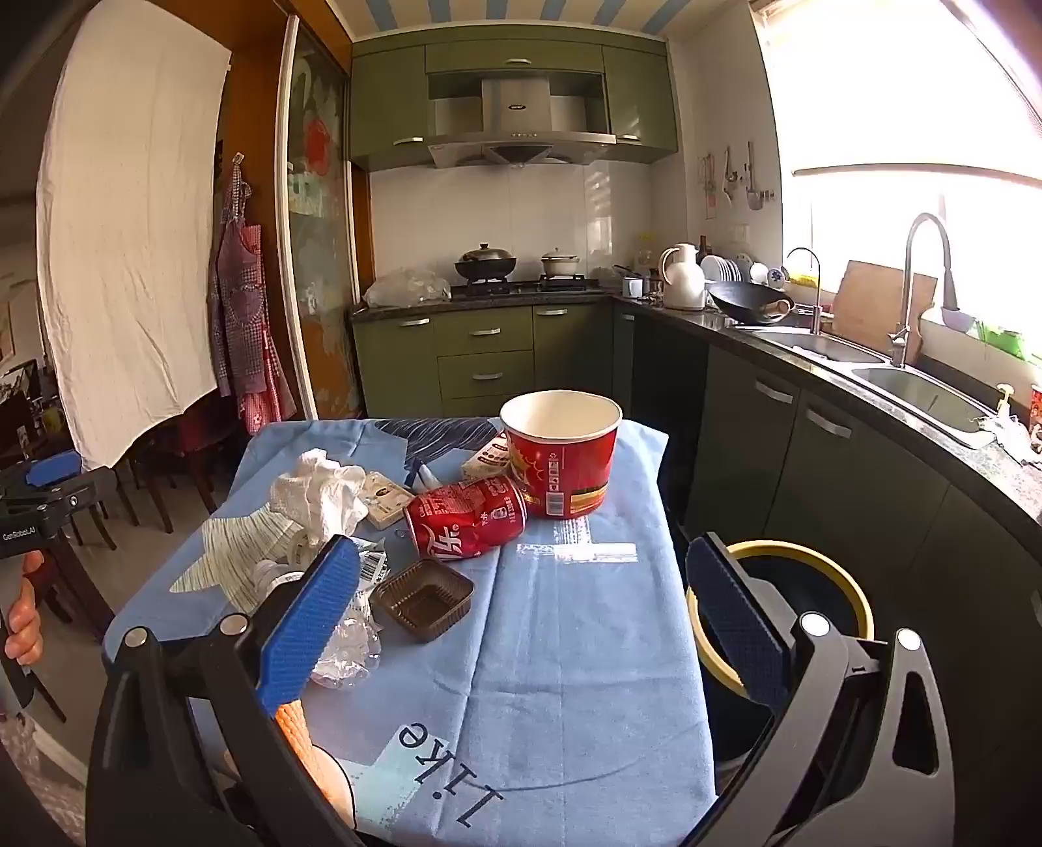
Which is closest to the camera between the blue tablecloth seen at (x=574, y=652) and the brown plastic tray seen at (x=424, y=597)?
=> the blue tablecloth
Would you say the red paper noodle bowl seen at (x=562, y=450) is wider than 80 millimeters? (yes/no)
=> yes
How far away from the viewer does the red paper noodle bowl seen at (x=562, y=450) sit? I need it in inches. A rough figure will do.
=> approx. 15 inches
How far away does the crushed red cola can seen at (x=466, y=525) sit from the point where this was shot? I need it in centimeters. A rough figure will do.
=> approx. 36 centimeters
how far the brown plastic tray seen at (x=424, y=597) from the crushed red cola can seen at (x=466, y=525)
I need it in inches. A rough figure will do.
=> approx. 3 inches
